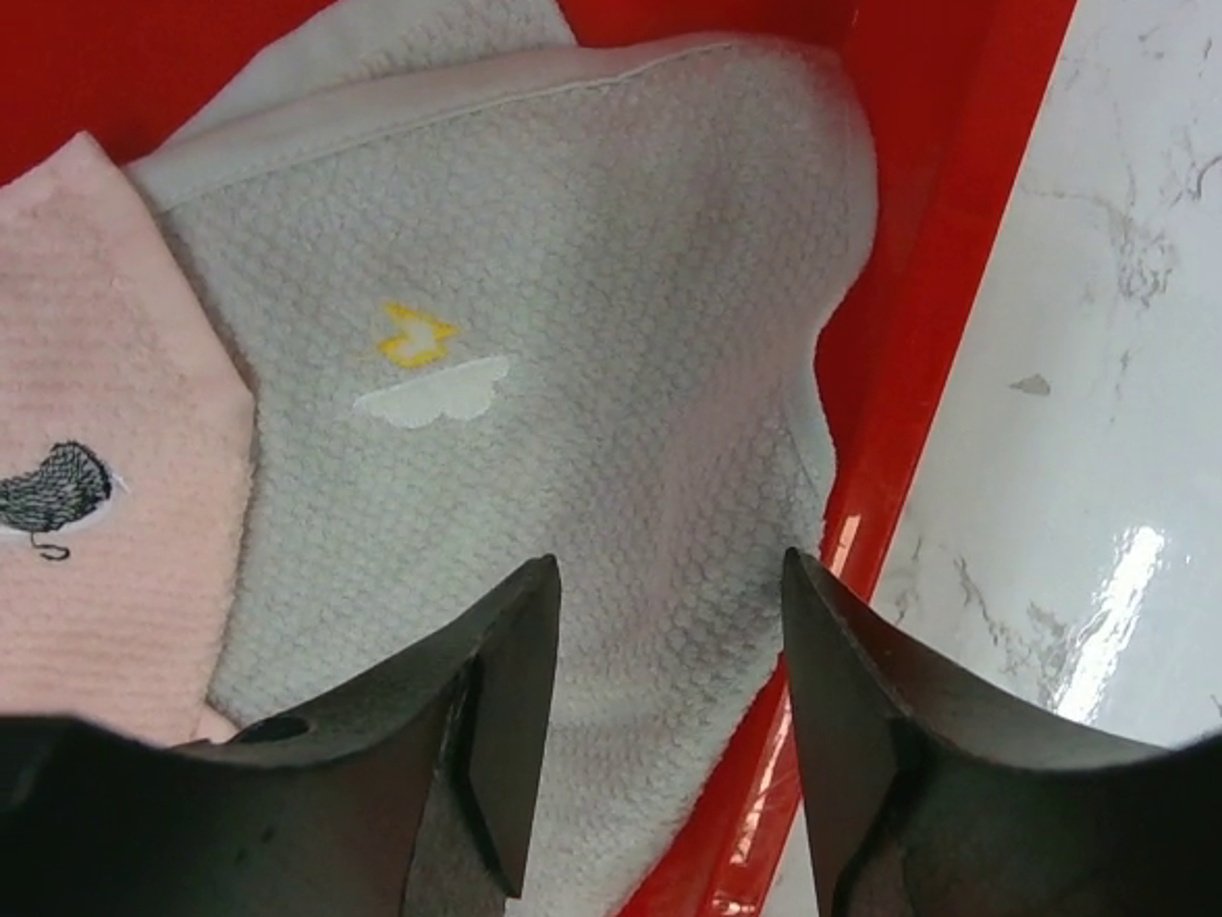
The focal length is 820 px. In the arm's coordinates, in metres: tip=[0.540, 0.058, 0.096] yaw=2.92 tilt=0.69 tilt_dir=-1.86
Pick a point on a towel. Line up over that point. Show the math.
Towel: at (524, 292)
Where the gripper would land: (661, 532)
Gap right in the image ≈ -0.031 m
Gap up in the image ≈ 0.051 m
Image right, in the arm's axes = (cos(yaw), sin(yaw)) = (cos(2.92), sin(2.92)) = (-0.976, 0.220)
Image up, in the arm's axes = (-sin(yaw), cos(yaw)) = (-0.220, -0.976)
Move = gap right * image right + gap up * image up = -0.031 * (-0.976, 0.220) + 0.051 * (-0.220, -0.976) = (0.019, -0.057) m
Target = tip + move = (0.540, 0.058) + (0.019, -0.057) = (0.559, 0.001) m
Distance to move = sqrt(0.019^2 + (-0.057)^2) = 0.060 m
Lined up already (within 0.02 m)? 0.060 >= 0.02, so no
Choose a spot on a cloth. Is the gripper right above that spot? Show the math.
Cloth: at (127, 410)
Where the gripper would land: (661, 532)
Gap right in the image ≈ -0.123 m
Gap up in the image ≈ 0.026 m
Image right, in the arm's axes = (cos(yaw), sin(yaw)) = (cos(2.92), sin(2.92)) = (-0.976, 0.220)
Image up, in the arm's axes = (-sin(yaw), cos(yaw)) = (-0.220, -0.976)
Move = gap right * image right + gap up * image up = -0.123 * (-0.976, 0.220) + 0.026 * (-0.220, -0.976) = (0.114, -0.052) m
Target = tip + move = (0.540, 0.058) + (0.114, -0.052) = (0.654, 0.006) m
Distance to move = sqrt(0.114^2 + (-0.052)^2) = 0.125 m
Lined up (within 0.02 m)? 0.125 >= 0.02, so no
